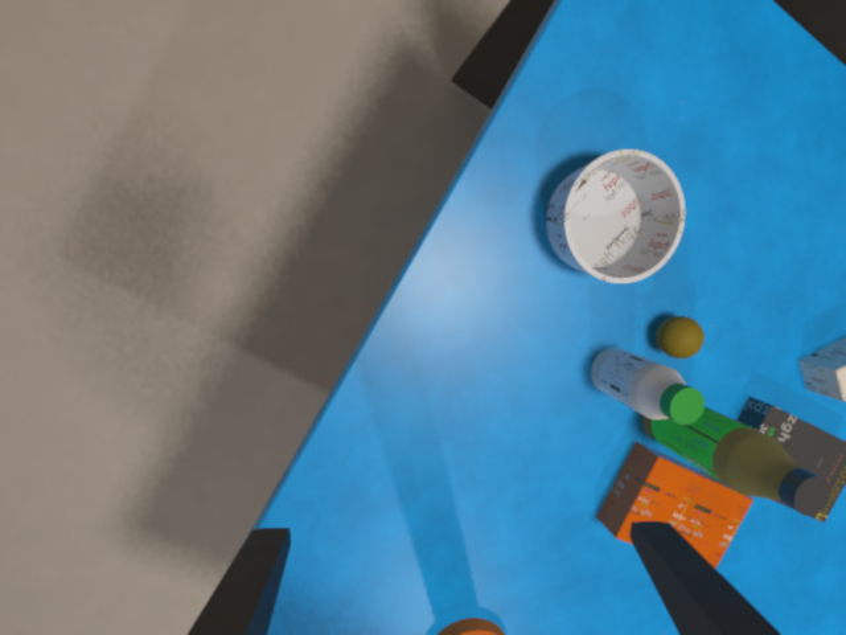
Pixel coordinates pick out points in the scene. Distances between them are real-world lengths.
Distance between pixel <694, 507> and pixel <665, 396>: 17.4 centimetres
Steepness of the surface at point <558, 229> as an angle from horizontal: 83°
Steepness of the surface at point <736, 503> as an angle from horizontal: 0°
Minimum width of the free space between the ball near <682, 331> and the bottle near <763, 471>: 4.1 centimetres
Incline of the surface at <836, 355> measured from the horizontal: 90°
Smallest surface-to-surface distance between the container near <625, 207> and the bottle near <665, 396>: 7.1 centimetres
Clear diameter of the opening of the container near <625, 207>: 10.0 centimetres
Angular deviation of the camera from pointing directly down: 14°
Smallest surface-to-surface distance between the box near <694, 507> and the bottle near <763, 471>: 0.9 centimetres
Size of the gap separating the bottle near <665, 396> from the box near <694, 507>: 5.8 centimetres
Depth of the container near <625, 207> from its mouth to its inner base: 4.8 centimetres
